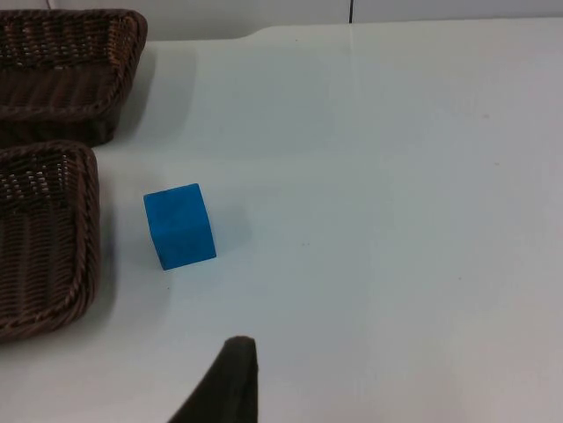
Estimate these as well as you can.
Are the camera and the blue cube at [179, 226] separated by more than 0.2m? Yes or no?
Yes
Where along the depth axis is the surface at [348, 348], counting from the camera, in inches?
16.5in
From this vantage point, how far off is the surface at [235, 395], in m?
0.089m
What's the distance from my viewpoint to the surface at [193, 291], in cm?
45.9cm
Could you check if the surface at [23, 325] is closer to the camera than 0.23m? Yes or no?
No
